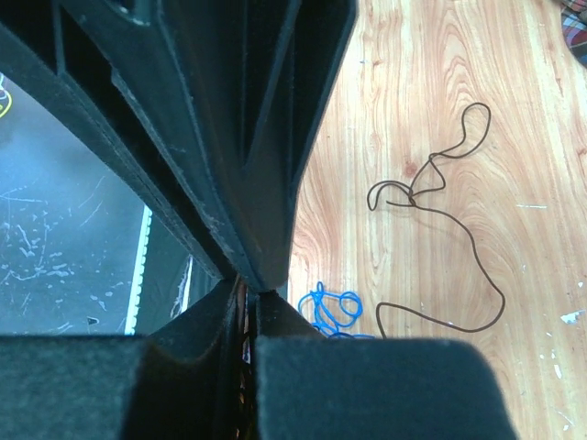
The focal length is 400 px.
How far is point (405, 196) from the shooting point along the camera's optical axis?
377 mm

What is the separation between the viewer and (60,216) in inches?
17.95

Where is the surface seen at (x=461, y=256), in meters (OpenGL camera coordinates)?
(0.145, -0.031, -0.350)

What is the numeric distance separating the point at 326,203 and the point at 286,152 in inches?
11.49

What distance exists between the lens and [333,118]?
0.421 metres

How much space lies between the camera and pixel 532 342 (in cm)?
31.9

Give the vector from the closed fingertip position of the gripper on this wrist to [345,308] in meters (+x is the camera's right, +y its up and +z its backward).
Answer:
(0.062, -0.060, -0.208)

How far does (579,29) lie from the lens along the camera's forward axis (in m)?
0.382

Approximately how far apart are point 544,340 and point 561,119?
19.7 centimetres

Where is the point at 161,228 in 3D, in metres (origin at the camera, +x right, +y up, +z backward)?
(-0.142, -0.009, -0.417)

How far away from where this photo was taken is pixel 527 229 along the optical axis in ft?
1.135

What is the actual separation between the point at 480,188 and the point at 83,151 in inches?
17.81

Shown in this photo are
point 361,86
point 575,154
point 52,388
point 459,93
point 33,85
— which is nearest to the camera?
point 52,388

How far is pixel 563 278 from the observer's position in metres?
0.329

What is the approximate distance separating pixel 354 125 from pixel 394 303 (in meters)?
0.184

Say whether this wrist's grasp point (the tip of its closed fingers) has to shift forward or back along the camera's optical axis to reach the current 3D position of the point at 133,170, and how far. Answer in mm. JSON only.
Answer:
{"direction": "back", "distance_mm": 62}

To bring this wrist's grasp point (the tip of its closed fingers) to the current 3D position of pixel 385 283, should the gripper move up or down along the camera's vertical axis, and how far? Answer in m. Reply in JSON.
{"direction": "down", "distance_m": 0.038}

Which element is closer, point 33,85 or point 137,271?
point 33,85

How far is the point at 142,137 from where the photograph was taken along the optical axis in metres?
0.083

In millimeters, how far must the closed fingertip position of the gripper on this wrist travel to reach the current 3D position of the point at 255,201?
63

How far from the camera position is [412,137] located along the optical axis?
0.395 metres

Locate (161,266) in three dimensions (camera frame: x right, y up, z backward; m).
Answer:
(-0.137, -0.048, -0.402)

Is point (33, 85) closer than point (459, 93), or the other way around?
point (33, 85)

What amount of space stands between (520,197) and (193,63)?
0.365 metres

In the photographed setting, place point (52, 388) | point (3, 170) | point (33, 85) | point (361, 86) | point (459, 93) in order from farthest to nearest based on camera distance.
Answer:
point (3, 170) > point (361, 86) > point (459, 93) > point (33, 85) > point (52, 388)

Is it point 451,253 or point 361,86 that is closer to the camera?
point 451,253

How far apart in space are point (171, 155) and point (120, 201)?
1.339ft
